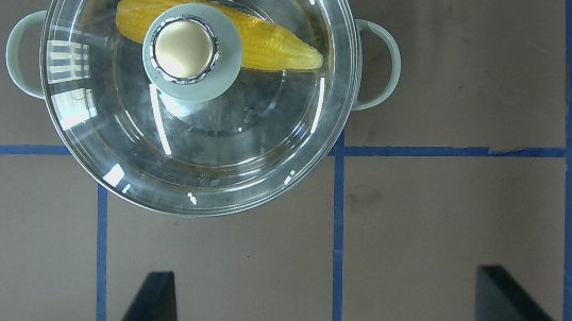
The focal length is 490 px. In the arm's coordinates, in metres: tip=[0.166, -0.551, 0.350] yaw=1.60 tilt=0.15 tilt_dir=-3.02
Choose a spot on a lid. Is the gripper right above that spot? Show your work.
Lid: at (201, 60)
Where the gripper would land: (303, 172)
Error right in the picture ≈ -0.067 m
Error up in the picture ≈ 0.092 m
Picture right, in the arm's axes = (cos(yaw), sin(yaw)) = (cos(1.60), sin(1.60)) = (-0.029, 1.000)
Picture up, in the arm's axes = (-sin(yaw), cos(yaw)) = (-1.000, -0.029)
Move = error right · picture right + error up · picture up = -0.067 · (-0.029, 1.000) + 0.092 · (-1.000, -0.029) = (-0.090, -0.070) m
Goal = tip + move = (0.166, -0.551) + (-0.090, -0.070) = (0.076, -0.621) m
Length of the move = √((-0.090)² + (-0.070)²) = 0.114 m
Lined up (within 0.02 m)? 0.114 ≥ 0.02, so no
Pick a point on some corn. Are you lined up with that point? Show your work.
Corn: at (272, 49)
Where the gripper would land: (303, 172)
Error right in the picture ≈ -0.026 m
Error up in the picture ≈ 0.114 m
Picture right, in the arm's axes = (cos(yaw), sin(yaw)) = (cos(1.60), sin(1.60)) = (-0.029, 1.000)
Picture up, in the arm's axes = (-sin(yaw), cos(yaw)) = (-1.000, -0.029)
Move = error right · picture right + error up · picture up = -0.026 · (-0.029, 1.000) + 0.114 · (-1.000, -0.029) = (-0.113, -0.029) m
Goal = tip + move = (0.166, -0.551) + (-0.113, -0.029) = (0.053, -0.580) m
Length of the move = √((-0.113)² + (-0.029)²) = 0.117 m
Lined up (within 0.02 m)? 0.117 ≥ 0.02, so no
